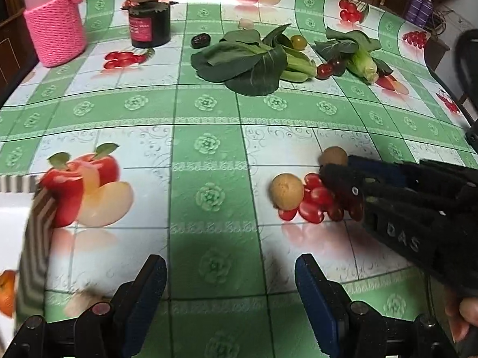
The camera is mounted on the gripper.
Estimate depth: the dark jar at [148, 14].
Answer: 238 millimetres.
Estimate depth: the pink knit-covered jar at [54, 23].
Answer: 199 millimetres.
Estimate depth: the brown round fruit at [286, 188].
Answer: 159 millimetres.
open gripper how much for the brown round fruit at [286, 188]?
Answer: 23 millimetres.
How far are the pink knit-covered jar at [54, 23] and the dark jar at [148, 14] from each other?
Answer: 127 millimetres.
